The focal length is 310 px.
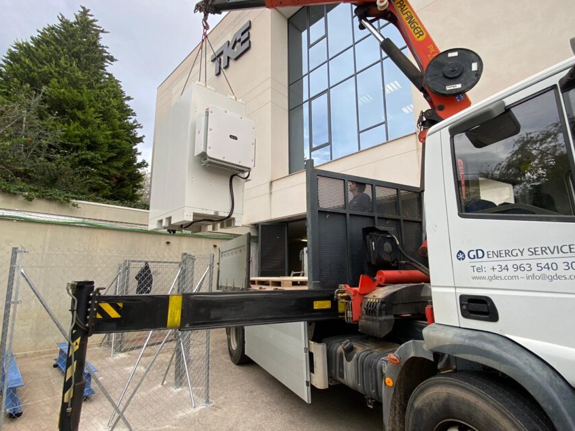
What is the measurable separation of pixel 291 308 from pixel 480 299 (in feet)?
4.89

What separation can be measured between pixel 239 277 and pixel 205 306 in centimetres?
364

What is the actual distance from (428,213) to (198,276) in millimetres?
7006

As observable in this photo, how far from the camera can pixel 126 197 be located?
1268 cm

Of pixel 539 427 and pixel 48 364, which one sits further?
pixel 48 364

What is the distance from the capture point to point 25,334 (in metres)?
6.06

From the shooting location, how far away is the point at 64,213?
7977 millimetres

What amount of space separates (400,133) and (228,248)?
4.88 metres

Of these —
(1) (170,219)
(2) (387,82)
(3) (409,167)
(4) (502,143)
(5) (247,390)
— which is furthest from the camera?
(2) (387,82)

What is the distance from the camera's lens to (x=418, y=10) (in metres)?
7.28

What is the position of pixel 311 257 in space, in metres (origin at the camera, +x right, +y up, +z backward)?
(0.24, -0.43, -3.14)

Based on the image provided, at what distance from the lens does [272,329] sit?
12.9 feet

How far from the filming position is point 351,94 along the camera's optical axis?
30.1 ft

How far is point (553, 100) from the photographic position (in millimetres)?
1493

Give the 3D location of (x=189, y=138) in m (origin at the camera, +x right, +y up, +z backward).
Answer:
(-1.00, 0.78, -3.21)

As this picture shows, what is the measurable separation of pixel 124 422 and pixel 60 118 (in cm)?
1143

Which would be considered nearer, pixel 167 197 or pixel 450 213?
pixel 450 213

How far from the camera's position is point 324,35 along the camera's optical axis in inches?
415

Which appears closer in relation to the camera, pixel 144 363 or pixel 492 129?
pixel 492 129

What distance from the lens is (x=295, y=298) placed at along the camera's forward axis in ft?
9.02

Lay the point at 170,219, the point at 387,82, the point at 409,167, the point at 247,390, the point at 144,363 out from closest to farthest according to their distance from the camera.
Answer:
the point at 170,219 < the point at 247,390 < the point at 144,363 < the point at 409,167 < the point at 387,82

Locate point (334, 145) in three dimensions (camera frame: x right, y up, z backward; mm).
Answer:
(1399, 2100, -9389)

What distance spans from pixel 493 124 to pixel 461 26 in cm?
638
